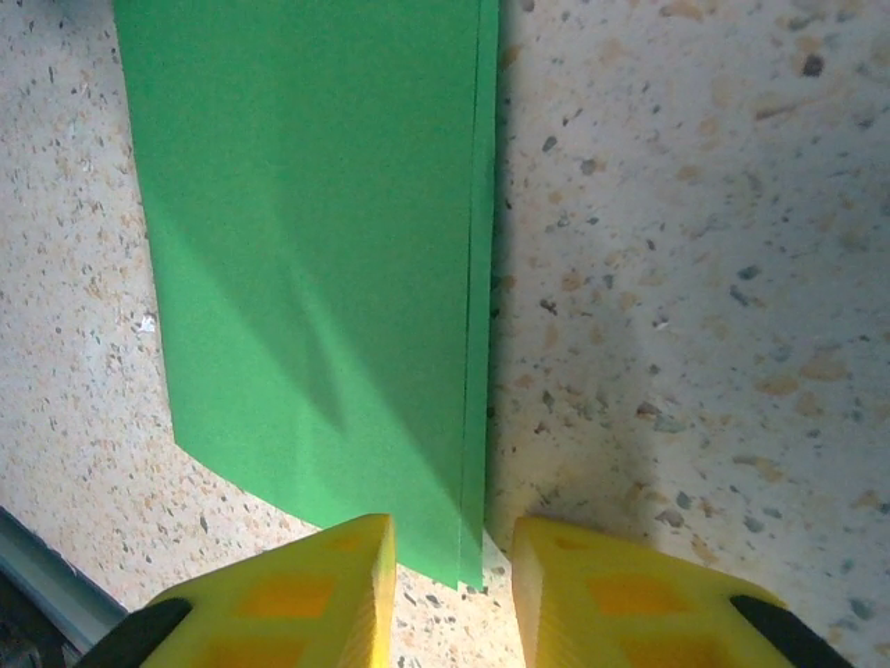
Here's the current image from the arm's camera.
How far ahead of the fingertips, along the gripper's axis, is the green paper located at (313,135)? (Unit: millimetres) 34 millimetres
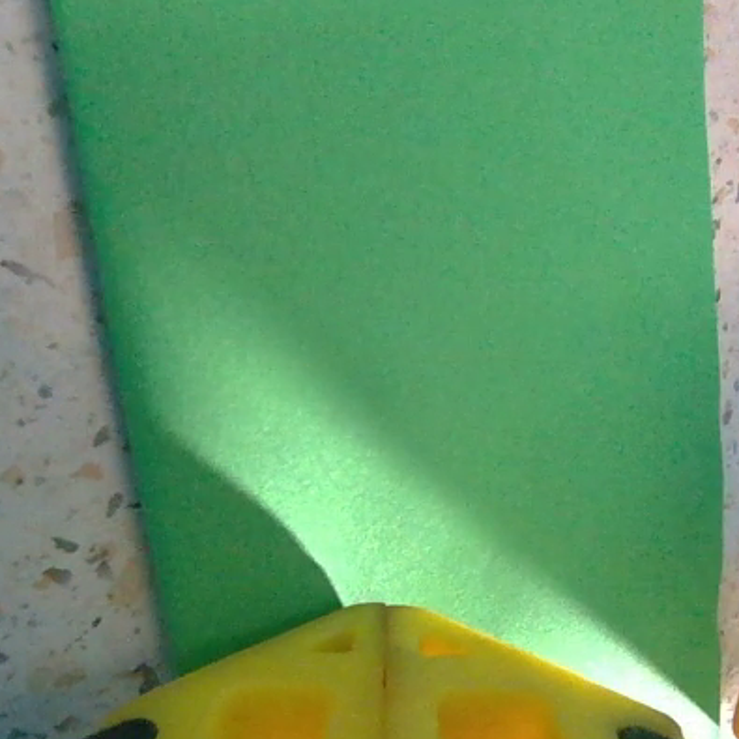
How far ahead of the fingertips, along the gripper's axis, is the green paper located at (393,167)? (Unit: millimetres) 20 millimetres
